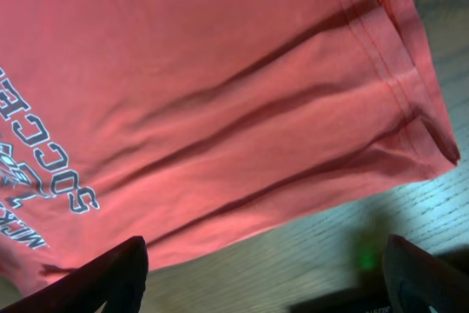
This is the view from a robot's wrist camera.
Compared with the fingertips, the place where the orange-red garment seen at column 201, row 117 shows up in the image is higher.
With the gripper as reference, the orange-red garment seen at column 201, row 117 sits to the left.
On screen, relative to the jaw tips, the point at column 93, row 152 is higher.
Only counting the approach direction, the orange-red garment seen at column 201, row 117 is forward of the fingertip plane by 15.3 cm.
